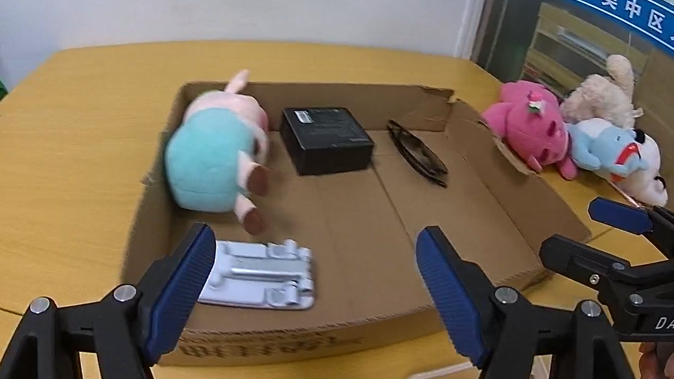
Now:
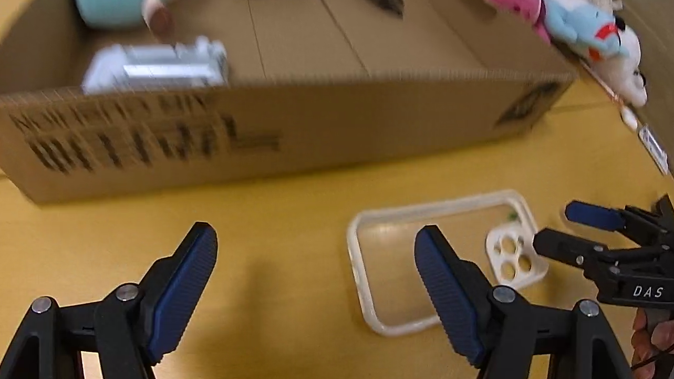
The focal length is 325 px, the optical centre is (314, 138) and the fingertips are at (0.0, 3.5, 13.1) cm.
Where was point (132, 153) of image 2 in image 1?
[259, 351]
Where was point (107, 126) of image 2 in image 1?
[248, 344]
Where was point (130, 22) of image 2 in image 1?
[220, 211]
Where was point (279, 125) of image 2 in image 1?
[363, 335]
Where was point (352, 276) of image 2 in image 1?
out of view
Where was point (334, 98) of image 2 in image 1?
[402, 321]
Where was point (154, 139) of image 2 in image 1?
[279, 347]
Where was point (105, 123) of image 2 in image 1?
[248, 343]
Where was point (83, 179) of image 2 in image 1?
[212, 359]
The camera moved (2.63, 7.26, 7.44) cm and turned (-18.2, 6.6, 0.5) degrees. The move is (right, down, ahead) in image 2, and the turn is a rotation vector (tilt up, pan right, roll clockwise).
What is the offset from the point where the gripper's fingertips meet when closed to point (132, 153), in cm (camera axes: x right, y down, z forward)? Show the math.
In image 1: (259, 351)
Lens distortion: too large to triangulate
Estimated depth ≈ 13.4 cm
Right of the camera ≈ -8.5 cm
Down from the camera ≈ 0.7 cm
Offset = (right, down, depth) - fingertips = (-8.5, 0.7, 13.4) - (0.0, 3.5, 13.1) = (-8.5, -2.8, 0.3) cm
Is that point where the fingertips would close? no
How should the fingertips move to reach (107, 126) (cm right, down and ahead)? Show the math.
In image 1: (248, 344)
Lens distortion: too large to triangulate
Estimated depth ≈ 11.5 cm
Right of the camera ≈ -8.6 cm
Down from the camera ≈ -0.5 cm
Offset = (right, down, depth) - fingertips = (-8.6, -0.5, 11.5) - (0.0, 3.5, 13.1) = (-8.6, -4.0, -1.6) cm
Is that point where the fingertips would close? no
